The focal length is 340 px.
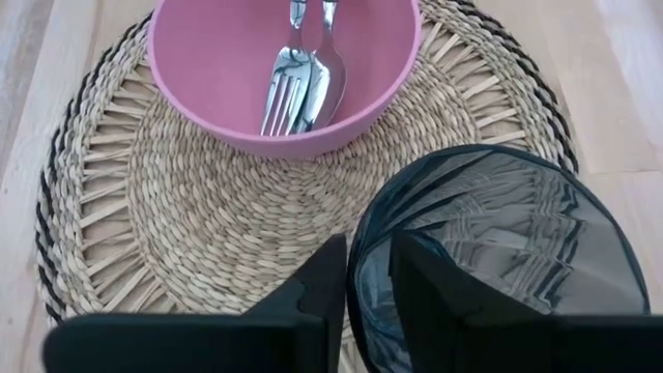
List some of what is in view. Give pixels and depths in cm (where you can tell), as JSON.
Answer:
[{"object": "fork", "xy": [282, 84], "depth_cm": 23.2}, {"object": "spoon", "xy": [326, 77], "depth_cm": 22.3}, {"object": "dark ribbed cup", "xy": [497, 249]}]

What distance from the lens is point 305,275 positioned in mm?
74

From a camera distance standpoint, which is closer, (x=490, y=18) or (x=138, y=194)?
(x=138, y=194)

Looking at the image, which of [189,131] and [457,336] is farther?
[189,131]

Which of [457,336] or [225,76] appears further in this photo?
[225,76]

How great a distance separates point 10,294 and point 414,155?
0.943 ft

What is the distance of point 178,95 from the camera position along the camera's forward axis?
0.607 ft

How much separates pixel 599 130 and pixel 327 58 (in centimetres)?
20.2

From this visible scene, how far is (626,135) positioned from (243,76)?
27.9cm

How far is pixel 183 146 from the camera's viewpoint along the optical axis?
0.806 ft

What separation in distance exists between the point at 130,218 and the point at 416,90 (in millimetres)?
225

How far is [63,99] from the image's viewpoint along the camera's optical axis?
0.27 metres

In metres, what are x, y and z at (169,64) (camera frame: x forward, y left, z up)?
(0.195, 0.096, 0.072)

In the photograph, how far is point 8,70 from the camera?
27.9 centimetres

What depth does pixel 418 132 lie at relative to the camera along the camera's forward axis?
0.24 meters

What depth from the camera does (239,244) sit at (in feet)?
0.72

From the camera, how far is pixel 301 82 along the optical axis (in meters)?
0.23

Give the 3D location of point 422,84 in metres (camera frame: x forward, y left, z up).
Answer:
(0.253, -0.067, 0.079)
